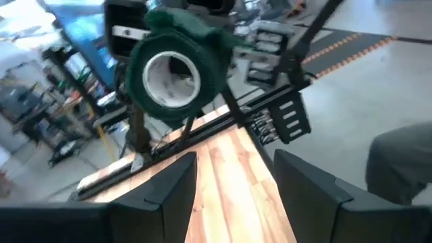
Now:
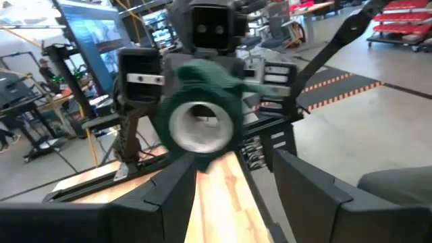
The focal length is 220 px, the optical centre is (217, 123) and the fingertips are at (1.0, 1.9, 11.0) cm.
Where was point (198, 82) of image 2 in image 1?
[168, 29]
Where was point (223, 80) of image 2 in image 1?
[196, 28]
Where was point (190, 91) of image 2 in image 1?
[161, 39]
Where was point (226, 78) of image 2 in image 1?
[199, 26]
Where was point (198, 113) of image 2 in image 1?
[176, 69]
